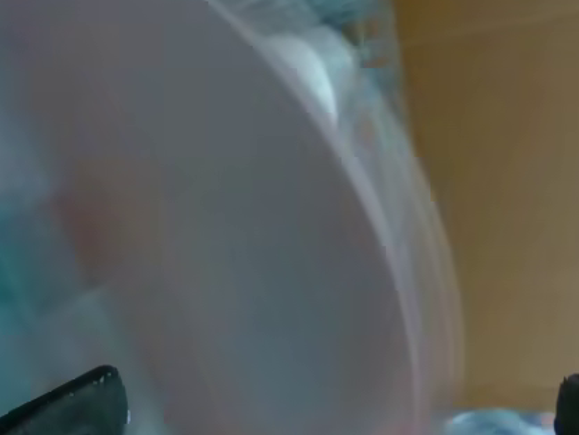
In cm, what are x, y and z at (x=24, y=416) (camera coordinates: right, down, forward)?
(-4.1, 3.1, 7.3)

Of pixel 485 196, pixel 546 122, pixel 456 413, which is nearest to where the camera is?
pixel 546 122

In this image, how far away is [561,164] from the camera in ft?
1.965

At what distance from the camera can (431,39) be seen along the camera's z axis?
0.655 m

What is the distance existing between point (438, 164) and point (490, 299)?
22.6 cm

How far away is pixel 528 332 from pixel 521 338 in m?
0.014

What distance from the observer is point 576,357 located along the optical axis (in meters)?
0.624

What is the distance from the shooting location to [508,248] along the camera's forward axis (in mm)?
647

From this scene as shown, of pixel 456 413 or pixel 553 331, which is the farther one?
pixel 456 413

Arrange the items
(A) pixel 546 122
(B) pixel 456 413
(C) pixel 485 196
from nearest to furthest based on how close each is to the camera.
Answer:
(A) pixel 546 122, (C) pixel 485 196, (B) pixel 456 413

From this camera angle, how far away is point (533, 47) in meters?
0.596

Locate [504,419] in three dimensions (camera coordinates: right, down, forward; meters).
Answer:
(0.349, 0.328, 0.686)

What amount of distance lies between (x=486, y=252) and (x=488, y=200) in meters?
0.080

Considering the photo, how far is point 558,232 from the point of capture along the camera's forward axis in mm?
612

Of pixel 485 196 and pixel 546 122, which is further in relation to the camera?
pixel 485 196

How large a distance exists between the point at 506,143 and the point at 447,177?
9.7cm

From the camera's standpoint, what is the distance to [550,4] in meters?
0.583

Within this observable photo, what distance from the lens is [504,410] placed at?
684 mm

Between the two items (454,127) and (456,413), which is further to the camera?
(456,413)

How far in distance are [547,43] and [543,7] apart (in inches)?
1.93

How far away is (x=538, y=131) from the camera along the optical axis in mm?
608

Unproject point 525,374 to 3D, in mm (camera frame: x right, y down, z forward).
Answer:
(370, 247, 661)

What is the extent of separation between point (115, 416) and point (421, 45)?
681 millimetres
